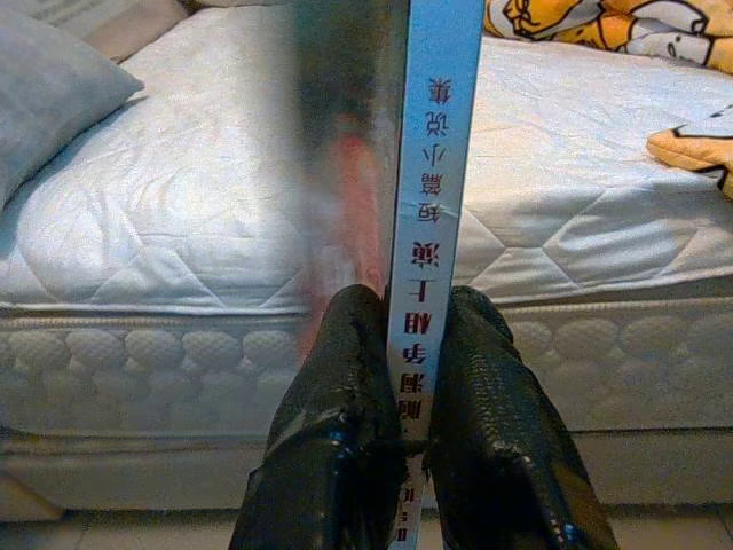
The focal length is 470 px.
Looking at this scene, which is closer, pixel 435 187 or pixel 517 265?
pixel 435 187

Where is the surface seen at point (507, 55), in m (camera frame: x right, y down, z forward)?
(0.234, -0.357, 0.761)

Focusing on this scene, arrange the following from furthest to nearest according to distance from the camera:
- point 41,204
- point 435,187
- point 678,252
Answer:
point 41,204 → point 678,252 → point 435,187

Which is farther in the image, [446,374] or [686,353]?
[686,353]

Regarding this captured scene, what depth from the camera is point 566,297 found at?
45.7 centimetres

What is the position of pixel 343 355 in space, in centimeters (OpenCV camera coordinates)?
(-0.3, 1.2, 6.9)

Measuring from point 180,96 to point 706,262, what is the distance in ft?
2.467

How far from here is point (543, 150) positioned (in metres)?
0.511

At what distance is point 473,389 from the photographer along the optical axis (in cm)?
6.4

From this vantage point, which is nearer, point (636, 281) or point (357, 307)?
point (357, 307)

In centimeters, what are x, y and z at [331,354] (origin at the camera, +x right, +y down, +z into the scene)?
(-0.5, 1.2, 7.0)

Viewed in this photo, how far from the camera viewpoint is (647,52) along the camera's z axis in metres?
0.677

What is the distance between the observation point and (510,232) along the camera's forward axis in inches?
17.55

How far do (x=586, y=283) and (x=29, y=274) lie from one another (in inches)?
22.63

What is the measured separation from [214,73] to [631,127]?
0.672 meters

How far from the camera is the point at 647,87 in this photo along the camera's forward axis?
0.599m

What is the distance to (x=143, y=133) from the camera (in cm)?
64.6

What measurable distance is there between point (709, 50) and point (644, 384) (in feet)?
1.479

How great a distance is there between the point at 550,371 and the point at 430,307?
491 mm

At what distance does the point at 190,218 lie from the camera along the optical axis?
1.624 feet

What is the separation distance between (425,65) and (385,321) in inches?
1.55

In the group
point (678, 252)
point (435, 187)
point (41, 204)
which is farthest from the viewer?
point (41, 204)

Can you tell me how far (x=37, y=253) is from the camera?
0.494 meters
